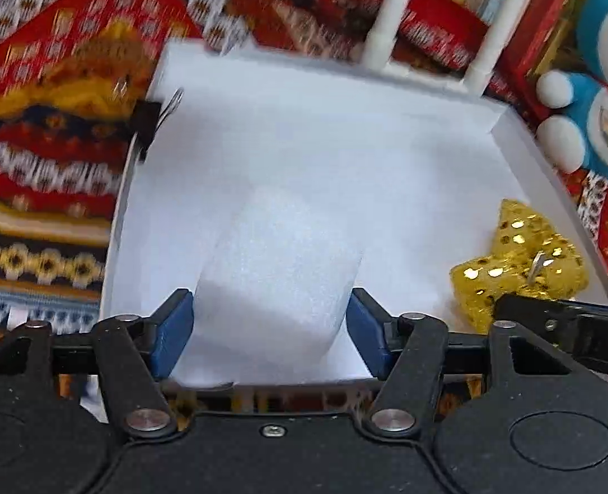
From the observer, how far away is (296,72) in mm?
277

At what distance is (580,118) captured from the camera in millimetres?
351

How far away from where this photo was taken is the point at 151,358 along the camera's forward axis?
0.094 m

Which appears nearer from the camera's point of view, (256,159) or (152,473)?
(152,473)

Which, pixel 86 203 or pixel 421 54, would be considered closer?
pixel 86 203

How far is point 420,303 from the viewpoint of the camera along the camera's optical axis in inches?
8.50

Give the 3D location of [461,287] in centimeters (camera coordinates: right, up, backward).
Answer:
(8.2, -2.2, -20.7)

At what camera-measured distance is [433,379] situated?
7.7cm

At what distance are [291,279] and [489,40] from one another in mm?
324

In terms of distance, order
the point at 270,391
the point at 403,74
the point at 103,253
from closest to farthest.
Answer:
the point at 270,391, the point at 103,253, the point at 403,74

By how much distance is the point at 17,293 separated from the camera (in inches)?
6.16

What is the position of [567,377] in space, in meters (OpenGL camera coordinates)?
(0.052, -0.027, -0.068)

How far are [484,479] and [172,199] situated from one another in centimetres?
18.6

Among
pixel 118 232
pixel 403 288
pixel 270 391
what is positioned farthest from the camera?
pixel 403 288

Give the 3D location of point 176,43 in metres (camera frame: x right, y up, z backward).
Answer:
(-0.088, 0.139, -0.255)

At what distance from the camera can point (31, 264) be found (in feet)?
0.546

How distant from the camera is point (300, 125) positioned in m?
0.268

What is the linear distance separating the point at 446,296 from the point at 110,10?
288 millimetres

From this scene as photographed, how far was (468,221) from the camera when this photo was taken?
0.267 metres

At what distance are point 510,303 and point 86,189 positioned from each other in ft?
0.718

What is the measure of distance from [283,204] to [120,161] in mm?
116

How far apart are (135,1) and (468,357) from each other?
28.8 cm

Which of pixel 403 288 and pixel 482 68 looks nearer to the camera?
pixel 403 288
